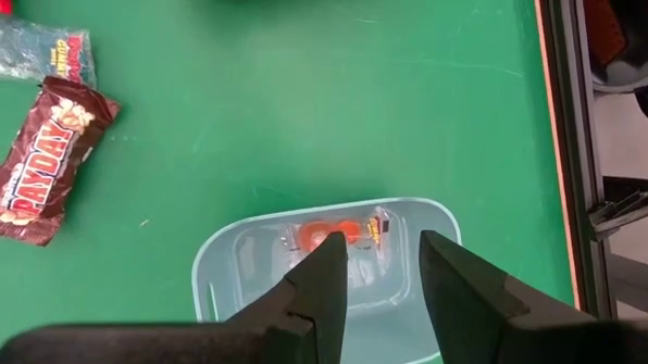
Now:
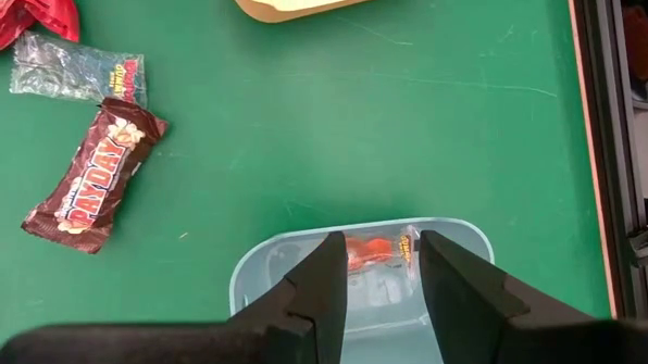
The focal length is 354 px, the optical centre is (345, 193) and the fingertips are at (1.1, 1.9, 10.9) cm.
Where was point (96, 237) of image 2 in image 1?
[45, 228]
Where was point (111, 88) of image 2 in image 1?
[53, 66]
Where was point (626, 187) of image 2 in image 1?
[587, 166]
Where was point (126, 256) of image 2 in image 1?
[82, 248]
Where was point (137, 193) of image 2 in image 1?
[90, 180]
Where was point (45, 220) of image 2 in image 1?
out of view
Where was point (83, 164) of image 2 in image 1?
[24, 149]
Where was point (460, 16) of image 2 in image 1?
out of view
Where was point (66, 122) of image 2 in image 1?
[3, 104]
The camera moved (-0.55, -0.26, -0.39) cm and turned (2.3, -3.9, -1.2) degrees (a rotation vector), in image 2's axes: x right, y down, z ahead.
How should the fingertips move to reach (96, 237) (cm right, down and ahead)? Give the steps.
Match in image 1: (45, 228)
Lens distortion: small
Without the rotation = (45, 228) rotated by (-2.3, 3.9, 1.2) degrees = (82, 234)
Parallax in x = 82 - 96 = -14 px
Pixels from centre = 82 - 345 = -263 px
Depth = (focal length * move right - pixels from centre * move ahead) / parallax = (354 * (-0.55) - (-263) * (-0.39)) / (-14) = (-194.7 - 102.57) / (-14) = -297.27 / (-14) = 21.2 cm
Right of the camera ~ -15.1 cm
Down from the camera ~ 2.7 cm
From the fingertips = (right, down, depth) - fingertips = (-15.1, 2.7, 21.2) - (1.1, 1.9, 10.9) = (-16.2, 0.8, 10.3) cm
Between the fingers? no
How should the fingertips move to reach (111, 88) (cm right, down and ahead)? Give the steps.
Match in image 1: (53, 66)
Lens distortion: small
Without the rotation = (53, 66) rotated by (-2.3, 3.9, 1.2) degrees = (97, 82)
Parallax in x = 97 - 111 = -14 px
Pixels from centre = 97 - 345 = -248 px
Depth = (focal length * move right - pixels from centre * move ahead) / parallax = (354 * (-0.55) - (-248) * (-0.39)) / (-14) = (-194.7 - 96.72) / (-14) = -291.42 / (-14) = 20.8 cm
Right of the camera ~ -13.9 cm
Down from the camera ~ -6.3 cm
From the fingertips = (right, down, depth) - fingertips = (-13.9, -6.3, 20.8) - (1.1, 1.9, 10.9) = (-15.0, -8.2, 9.9) cm
Between the fingers? no
